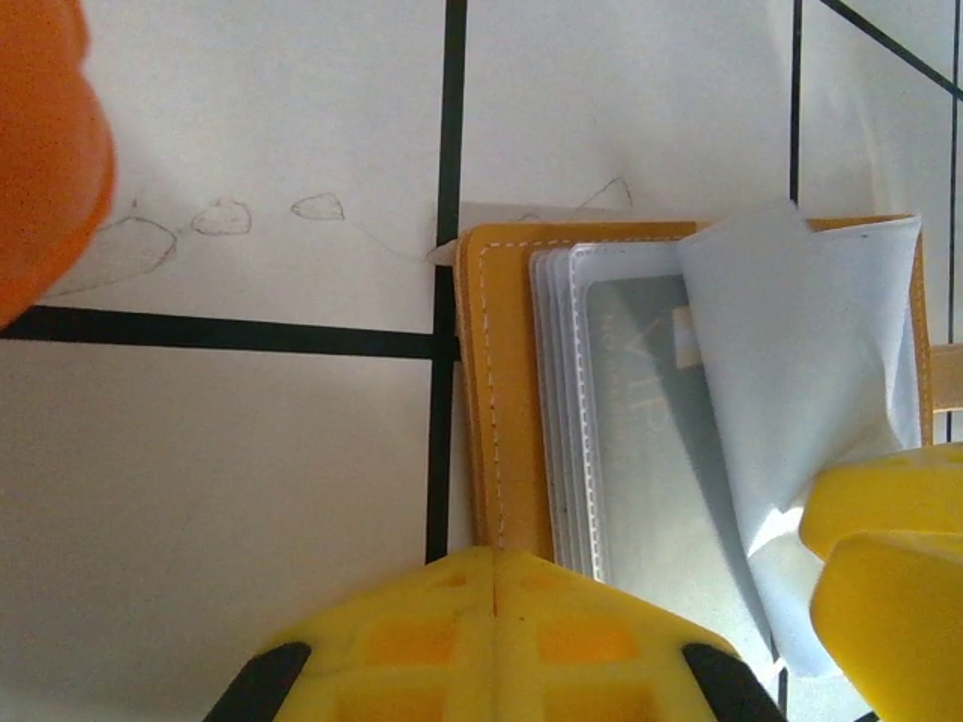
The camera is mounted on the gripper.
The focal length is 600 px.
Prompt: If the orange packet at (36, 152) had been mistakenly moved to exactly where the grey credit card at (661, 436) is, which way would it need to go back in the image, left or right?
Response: left

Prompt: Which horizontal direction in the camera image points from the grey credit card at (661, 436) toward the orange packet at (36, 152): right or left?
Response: left

